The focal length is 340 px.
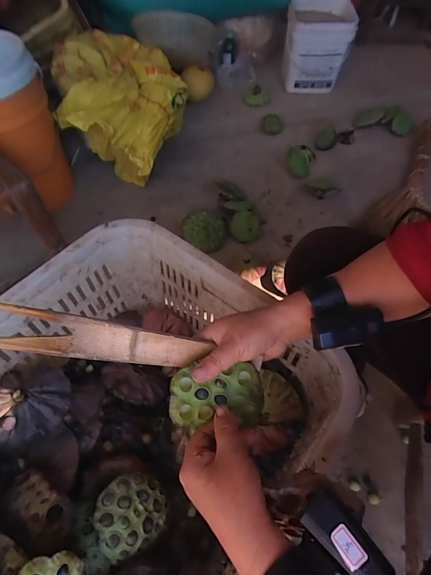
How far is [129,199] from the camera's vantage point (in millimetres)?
1117

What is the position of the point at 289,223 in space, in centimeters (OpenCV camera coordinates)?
(23.8, -20.4, 109.1)

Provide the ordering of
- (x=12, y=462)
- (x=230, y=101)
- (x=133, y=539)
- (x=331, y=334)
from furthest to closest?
(x=230, y=101)
(x=12, y=462)
(x=133, y=539)
(x=331, y=334)

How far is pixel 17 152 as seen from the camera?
921mm

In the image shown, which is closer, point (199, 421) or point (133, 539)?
point (199, 421)

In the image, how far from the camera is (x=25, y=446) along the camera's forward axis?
1.602 feet

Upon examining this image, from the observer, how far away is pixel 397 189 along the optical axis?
1149mm

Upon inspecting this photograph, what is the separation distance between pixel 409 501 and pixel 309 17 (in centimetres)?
143.0

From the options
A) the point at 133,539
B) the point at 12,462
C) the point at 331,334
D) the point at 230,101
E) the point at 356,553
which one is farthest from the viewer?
the point at 230,101

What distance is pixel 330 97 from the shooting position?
1390mm

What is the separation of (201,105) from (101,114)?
0.441 m

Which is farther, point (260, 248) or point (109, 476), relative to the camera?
point (260, 248)

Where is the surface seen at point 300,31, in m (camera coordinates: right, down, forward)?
(0.292, -0.878, 1.167)

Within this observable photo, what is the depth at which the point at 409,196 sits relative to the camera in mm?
1121

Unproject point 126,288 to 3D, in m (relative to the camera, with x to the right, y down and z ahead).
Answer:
(-0.183, 0.001, 0.695)

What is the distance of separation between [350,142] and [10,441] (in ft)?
4.478

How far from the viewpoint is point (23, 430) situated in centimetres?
49.1

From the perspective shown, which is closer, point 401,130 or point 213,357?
point 213,357

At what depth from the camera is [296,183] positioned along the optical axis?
3.906ft

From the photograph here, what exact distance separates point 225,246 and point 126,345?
0.648 metres

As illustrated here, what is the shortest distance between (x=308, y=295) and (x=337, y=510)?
20.2 centimetres

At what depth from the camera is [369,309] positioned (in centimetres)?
35.2

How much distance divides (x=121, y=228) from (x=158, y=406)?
1.074 ft
